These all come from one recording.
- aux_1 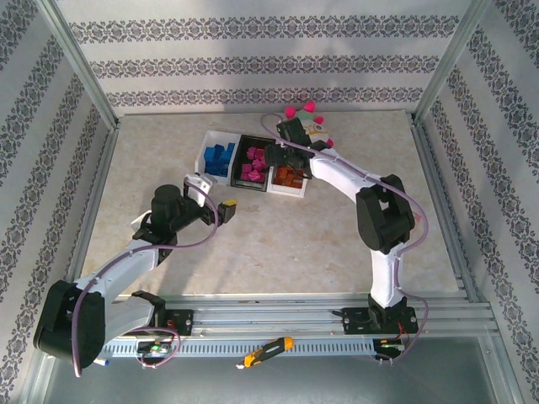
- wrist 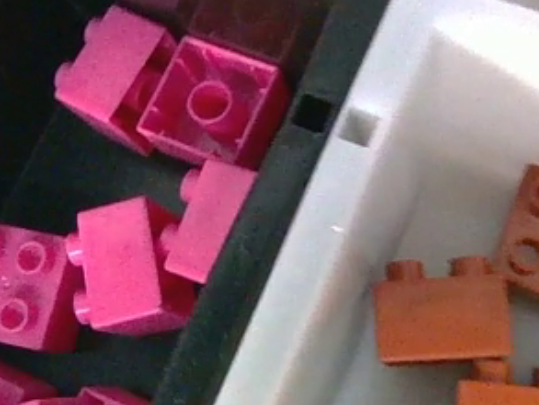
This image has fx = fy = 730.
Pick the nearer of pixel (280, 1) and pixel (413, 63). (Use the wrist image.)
pixel (413, 63)
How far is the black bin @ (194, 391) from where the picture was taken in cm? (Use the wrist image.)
13.4
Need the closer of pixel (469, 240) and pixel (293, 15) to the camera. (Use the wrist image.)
pixel (293, 15)
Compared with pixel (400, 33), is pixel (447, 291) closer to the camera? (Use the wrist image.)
No
